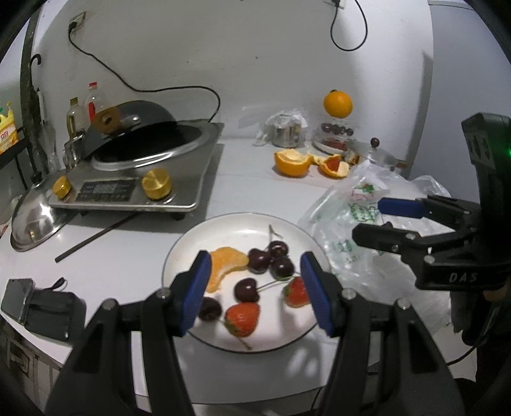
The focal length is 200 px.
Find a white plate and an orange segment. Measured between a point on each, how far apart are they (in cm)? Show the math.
White plate: pixel (281, 325), depth ≈ 16.8 cm
Orange segment: pixel (226, 259), depth ≈ 20.8 cm
Gap in the image plane ≈ 8.4 cm
Depth gap = 20.8 − 16.8 = 4.0 cm
Distance = √(gap in the image plane² + depth gap²) = √(8.4² + 4.0²) = 9.3 cm
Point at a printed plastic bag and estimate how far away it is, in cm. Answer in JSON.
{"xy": [378, 275], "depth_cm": 22.5}
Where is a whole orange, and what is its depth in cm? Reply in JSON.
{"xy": [338, 104], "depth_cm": 49.6}
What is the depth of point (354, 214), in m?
0.336
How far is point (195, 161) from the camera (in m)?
0.303
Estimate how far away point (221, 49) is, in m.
0.478
